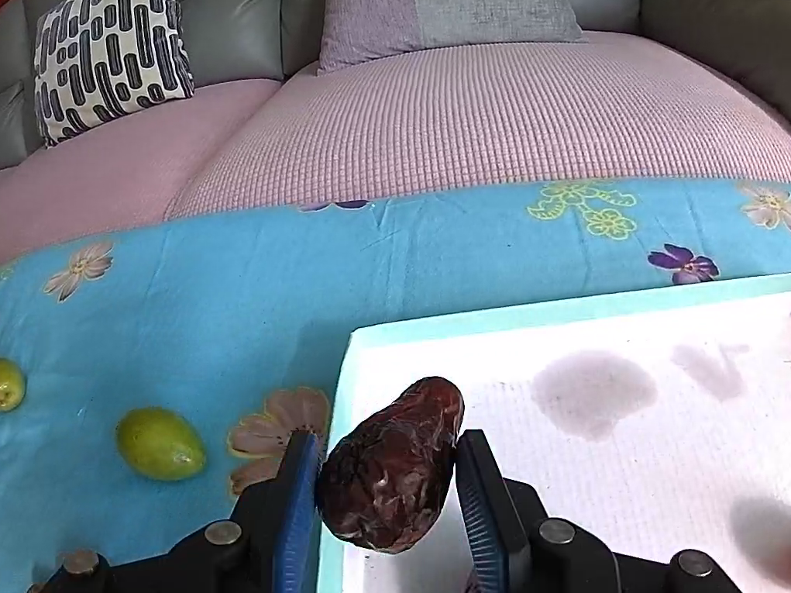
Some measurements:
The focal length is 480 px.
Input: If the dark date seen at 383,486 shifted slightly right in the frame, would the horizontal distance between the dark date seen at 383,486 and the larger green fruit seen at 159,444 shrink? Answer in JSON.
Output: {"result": "no"}
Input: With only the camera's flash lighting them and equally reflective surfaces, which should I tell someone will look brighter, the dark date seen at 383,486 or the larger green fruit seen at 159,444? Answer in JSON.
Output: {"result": "the dark date"}
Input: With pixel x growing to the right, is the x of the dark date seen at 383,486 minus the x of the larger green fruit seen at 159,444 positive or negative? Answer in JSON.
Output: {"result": "positive"}
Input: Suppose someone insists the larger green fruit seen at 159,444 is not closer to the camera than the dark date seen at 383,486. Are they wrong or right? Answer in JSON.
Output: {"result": "right"}
